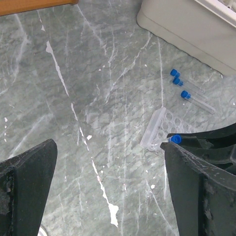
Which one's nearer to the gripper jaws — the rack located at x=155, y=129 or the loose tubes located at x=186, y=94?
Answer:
The rack sits closer.
